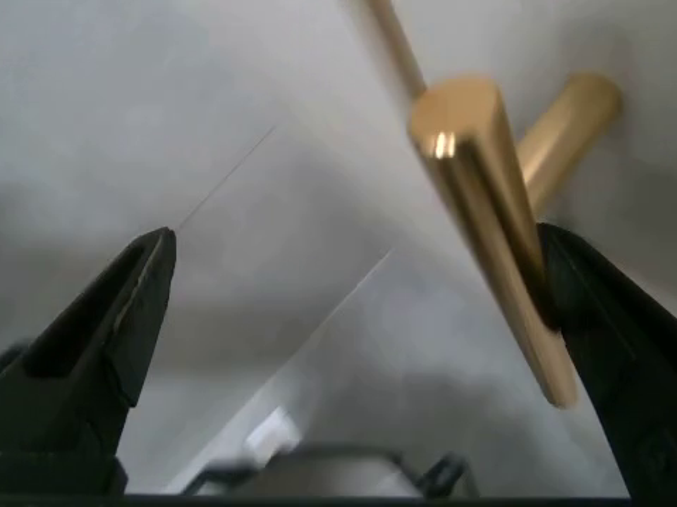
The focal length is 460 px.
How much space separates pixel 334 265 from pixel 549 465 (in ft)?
1.490

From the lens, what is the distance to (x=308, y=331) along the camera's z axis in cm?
91.3

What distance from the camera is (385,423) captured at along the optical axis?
78.9 centimetres

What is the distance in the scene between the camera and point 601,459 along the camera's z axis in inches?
25.15

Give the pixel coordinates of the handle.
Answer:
(490, 231)

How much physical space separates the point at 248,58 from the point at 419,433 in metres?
0.622

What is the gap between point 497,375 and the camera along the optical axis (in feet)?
2.451

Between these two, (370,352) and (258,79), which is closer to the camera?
(258,79)

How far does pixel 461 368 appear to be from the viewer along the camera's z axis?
77.6cm

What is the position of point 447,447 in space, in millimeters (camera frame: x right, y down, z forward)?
(172, 307, 731)

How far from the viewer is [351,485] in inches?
20.79

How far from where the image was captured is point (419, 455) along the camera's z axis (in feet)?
2.433

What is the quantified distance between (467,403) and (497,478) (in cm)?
11.3

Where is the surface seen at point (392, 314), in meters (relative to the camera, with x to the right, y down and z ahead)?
(0.102, 0.116, 0.876)

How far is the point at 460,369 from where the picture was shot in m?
0.775

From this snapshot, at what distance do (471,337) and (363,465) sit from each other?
0.339 metres
